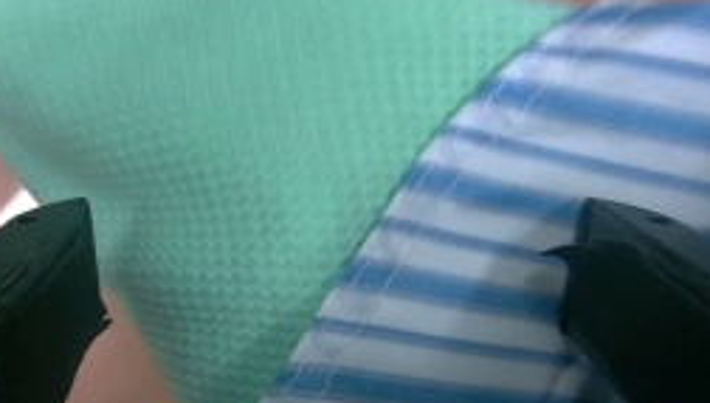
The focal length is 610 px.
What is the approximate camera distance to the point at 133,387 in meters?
0.13

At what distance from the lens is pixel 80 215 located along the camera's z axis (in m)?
0.09

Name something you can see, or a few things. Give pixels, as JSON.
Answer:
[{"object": "mint-green knit cloth", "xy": [254, 133]}]

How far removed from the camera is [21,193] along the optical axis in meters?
0.12

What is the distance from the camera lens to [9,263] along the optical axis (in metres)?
0.07

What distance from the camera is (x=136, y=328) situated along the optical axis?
0.12 meters

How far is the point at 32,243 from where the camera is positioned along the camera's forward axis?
79 mm

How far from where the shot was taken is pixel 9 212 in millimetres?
126

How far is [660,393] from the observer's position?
0.267ft
